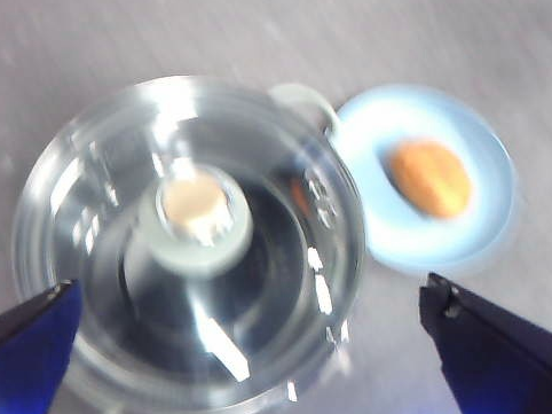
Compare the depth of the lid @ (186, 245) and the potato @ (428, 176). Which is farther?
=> The potato.
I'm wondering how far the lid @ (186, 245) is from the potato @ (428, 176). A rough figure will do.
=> 28 centimeters.
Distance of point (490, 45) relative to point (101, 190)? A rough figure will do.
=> 50 centimeters.
